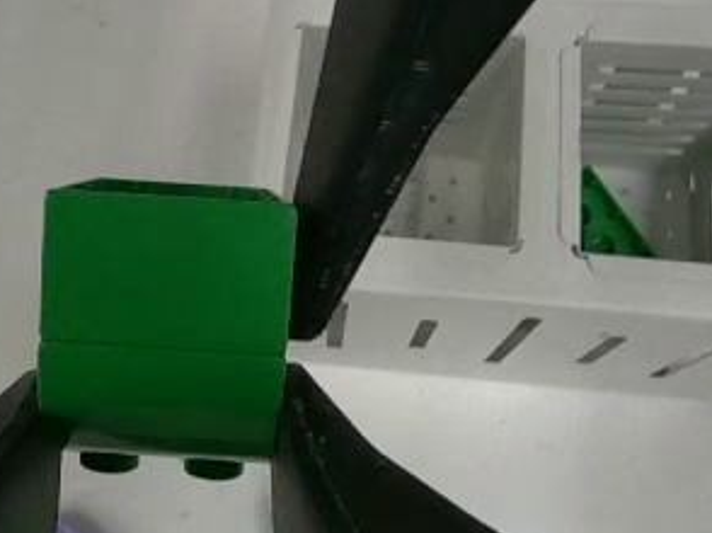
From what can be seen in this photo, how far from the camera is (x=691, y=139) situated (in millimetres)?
399

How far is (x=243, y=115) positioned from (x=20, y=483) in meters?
0.366

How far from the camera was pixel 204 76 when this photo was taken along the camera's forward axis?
46.3 cm

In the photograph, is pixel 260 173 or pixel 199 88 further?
pixel 199 88

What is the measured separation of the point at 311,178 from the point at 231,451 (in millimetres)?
42

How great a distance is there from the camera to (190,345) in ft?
0.393

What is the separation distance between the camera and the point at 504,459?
0.417 meters

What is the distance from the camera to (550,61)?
0.325m

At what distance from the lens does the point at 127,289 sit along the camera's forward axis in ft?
0.385

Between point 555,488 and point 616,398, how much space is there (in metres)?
0.047

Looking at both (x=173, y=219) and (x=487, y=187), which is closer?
(x=173, y=219)

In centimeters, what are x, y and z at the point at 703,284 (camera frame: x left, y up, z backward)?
(-10.3, -0.5, -30.7)

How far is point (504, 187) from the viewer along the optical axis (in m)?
0.336

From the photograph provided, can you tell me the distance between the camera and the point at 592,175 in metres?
0.415

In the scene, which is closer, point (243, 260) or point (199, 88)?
point (243, 260)

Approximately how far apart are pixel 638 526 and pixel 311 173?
0.317m

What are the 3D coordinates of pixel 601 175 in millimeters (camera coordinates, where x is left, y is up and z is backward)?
(-105, 39, -436)

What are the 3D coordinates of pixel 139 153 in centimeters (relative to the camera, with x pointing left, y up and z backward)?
(10.4, 5.4, -45.0)

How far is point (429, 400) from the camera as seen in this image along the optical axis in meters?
0.422

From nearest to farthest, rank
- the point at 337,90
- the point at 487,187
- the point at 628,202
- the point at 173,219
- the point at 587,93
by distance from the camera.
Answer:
the point at 173,219
the point at 337,90
the point at 587,93
the point at 487,187
the point at 628,202

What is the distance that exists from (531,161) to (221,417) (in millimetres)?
211

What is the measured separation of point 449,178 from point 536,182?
0.115 meters

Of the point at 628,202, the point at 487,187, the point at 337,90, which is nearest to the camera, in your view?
the point at 337,90
